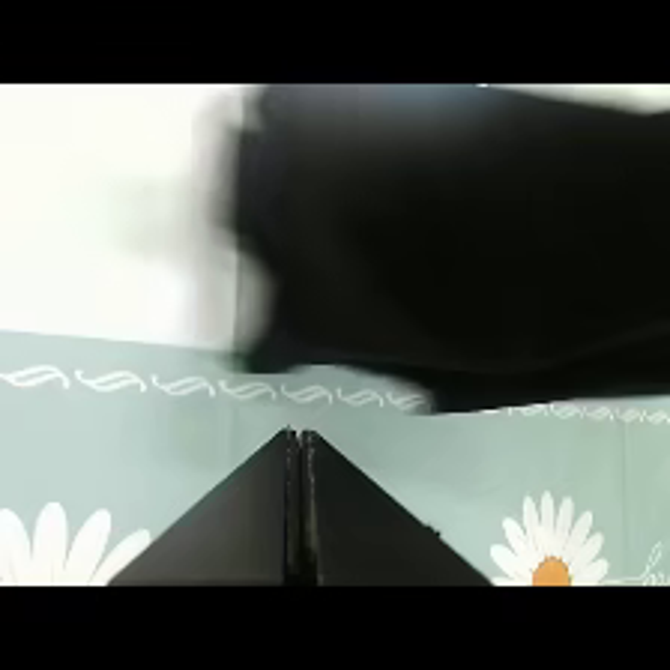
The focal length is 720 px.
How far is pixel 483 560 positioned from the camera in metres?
0.434

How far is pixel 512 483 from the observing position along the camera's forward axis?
1.492 ft

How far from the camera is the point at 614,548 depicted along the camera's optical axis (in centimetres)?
49.9

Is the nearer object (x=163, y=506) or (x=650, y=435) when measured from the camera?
(x=163, y=506)

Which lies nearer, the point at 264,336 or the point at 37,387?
the point at 37,387

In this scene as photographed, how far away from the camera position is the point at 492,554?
438 millimetres

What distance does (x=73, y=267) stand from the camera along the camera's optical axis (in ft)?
1.058

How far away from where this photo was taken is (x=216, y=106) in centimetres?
37.1

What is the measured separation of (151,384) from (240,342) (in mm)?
52

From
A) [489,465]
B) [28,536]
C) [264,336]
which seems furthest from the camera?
[489,465]

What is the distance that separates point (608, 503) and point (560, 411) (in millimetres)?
78

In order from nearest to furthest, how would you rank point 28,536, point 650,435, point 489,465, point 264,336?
point 28,536 < point 264,336 < point 489,465 < point 650,435

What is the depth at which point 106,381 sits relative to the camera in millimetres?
324

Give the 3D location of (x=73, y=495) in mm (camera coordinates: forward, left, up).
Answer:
(311, 103, -64)

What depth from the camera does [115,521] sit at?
0.319 metres

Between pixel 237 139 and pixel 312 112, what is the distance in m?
0.052

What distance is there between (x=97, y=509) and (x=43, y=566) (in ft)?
0.102

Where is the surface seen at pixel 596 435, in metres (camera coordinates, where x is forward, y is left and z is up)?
(0.504, -0.199, -0.062)

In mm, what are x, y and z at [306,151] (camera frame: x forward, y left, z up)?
(396, 3, 108)

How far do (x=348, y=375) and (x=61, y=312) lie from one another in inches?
6.14

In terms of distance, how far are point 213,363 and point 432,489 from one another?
15.5cm

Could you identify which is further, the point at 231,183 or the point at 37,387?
the point at 231,183

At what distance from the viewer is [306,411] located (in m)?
0.379
